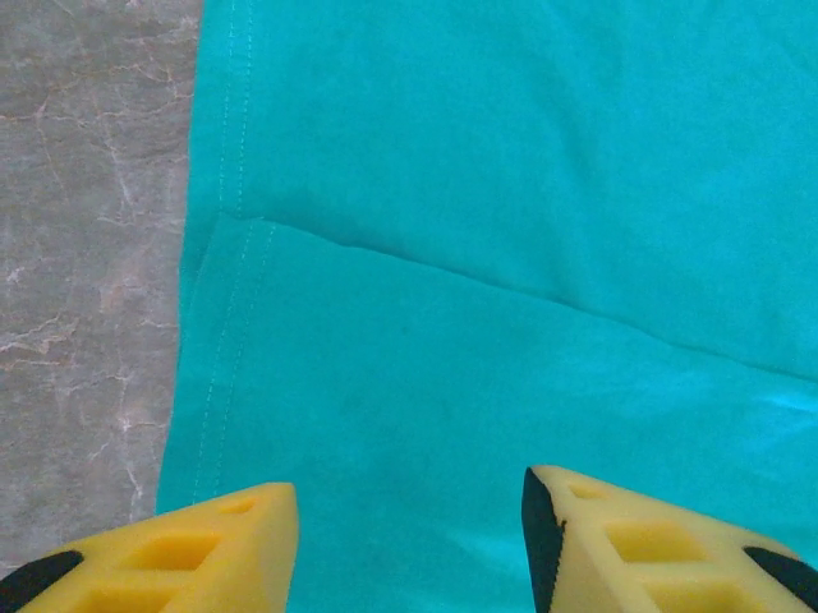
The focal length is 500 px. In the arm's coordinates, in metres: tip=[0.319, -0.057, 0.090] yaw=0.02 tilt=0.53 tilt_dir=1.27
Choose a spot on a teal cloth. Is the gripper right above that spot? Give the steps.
Teal cloth: pixel (501, 236)
Spot straight below the gripper: (369, 421)
Gap right in the picture: about 0.047 m
Gap up in the picture: about 0.063 m
Picture right, in the arm's axes = (cos(yaw), sin(yaw)) = (cos(0.02), sin(0.02)) = (1.000, 0.020)
Picture up, in the arm's axes = (-sin(yaw), cos(yaw)) = (-0.020, 1.000)
Move = gap right * picture right + gap up * picture up = 0.047 * (1.000, 0.020) + 0.063 * (-0.020, 1.000) = (0.046, 0.064) m
New position = tip + move = (0.319, -0.057) + (0.046, 0.064) = (0.365, 0.007) m
Distance to move = sqrt(0.046^2 + 0.064^2) = 0.079 m
Lined up (within 0.02 m)? 0.079 >= 0.02, so no
